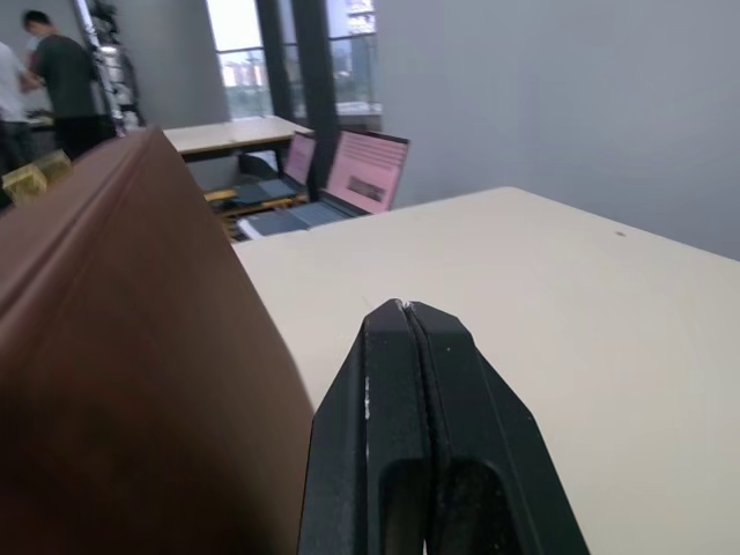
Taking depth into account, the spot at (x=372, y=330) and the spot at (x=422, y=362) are 1 cm apart.
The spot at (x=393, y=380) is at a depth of 7 cm.
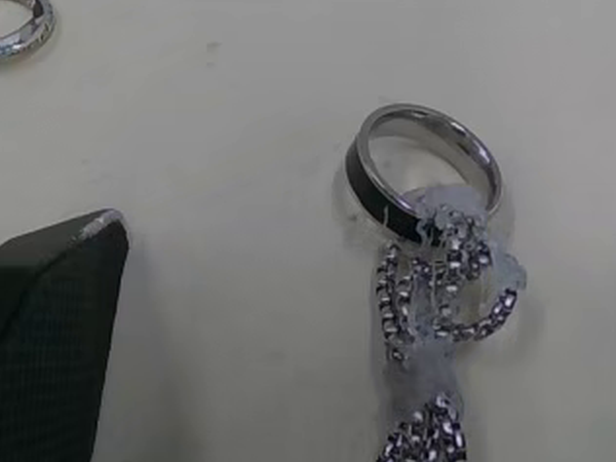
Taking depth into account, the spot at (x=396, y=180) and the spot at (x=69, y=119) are 5 cm apart.
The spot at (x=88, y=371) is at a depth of 9 cm.
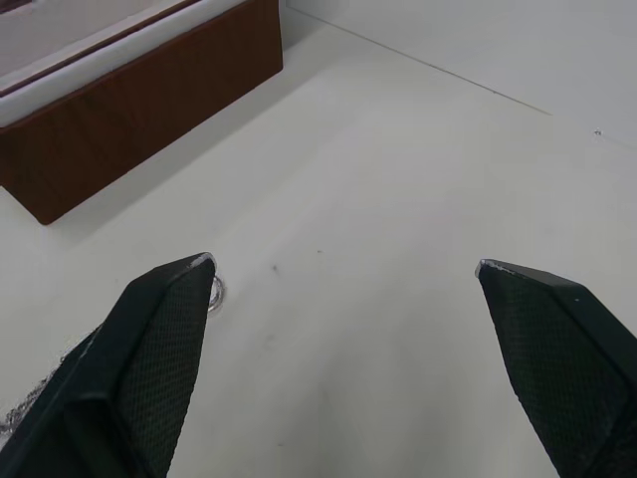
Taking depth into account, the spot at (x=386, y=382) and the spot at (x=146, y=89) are 17 cm apart.
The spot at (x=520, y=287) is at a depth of 8 cm.
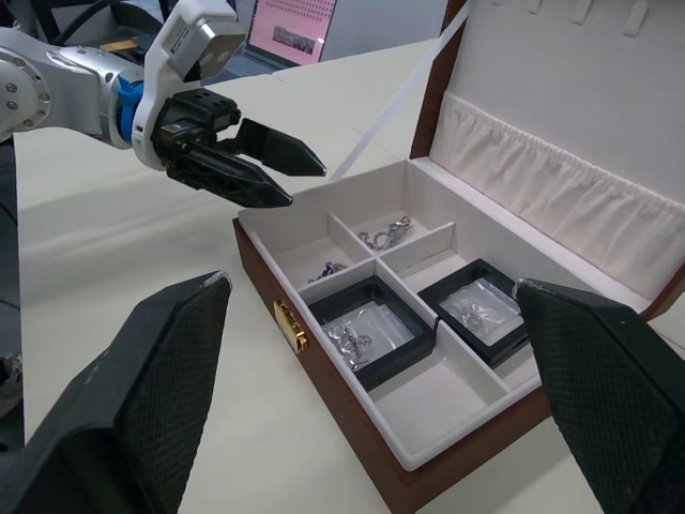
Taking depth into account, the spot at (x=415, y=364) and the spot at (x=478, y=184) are 16 cm apart.
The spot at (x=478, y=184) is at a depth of 34 cm.
